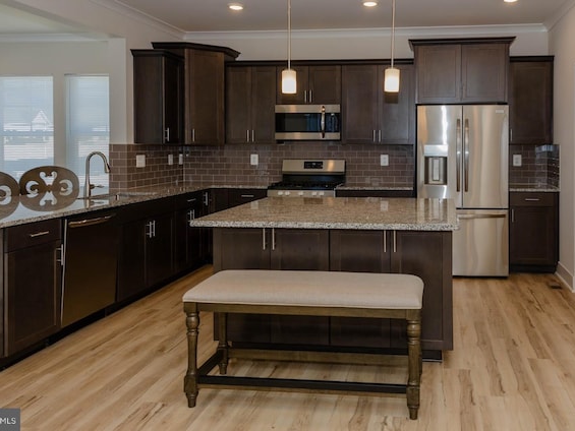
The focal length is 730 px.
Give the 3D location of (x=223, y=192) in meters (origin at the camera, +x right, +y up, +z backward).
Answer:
(-0.70, 0.25, -7.97)

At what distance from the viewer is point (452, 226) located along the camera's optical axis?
400cm

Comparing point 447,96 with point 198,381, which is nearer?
point 198,381

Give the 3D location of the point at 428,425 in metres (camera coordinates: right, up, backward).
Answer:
(0.65, -0.96, -3.37)

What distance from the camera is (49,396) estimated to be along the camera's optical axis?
3.75m

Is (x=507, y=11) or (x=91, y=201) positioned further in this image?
(x=507, y=11)

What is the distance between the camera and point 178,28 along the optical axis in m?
7.98

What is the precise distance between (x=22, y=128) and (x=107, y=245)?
12.6 ft

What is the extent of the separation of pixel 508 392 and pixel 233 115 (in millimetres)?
4954

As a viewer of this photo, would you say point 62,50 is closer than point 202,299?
No

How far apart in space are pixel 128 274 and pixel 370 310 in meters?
2.92

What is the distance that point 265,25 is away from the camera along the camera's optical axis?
7.85 metres

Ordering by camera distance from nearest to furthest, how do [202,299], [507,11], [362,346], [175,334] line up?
[202,299] → [362,346] → [175,334] → [507,11]

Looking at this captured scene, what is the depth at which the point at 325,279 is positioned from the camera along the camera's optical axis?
370 cm

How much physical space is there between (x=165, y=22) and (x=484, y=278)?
4.15 metres

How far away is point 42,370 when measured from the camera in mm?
4197

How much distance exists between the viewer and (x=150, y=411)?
355 cm

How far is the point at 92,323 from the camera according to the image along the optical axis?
5349mm

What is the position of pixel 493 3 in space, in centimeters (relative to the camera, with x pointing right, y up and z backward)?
(184, 190, -662)

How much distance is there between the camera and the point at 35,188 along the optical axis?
601cm

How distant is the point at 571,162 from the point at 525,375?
3.17m

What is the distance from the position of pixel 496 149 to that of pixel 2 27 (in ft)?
17.5

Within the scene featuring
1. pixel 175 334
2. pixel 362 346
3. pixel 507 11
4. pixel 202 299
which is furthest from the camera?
pixel 507 11
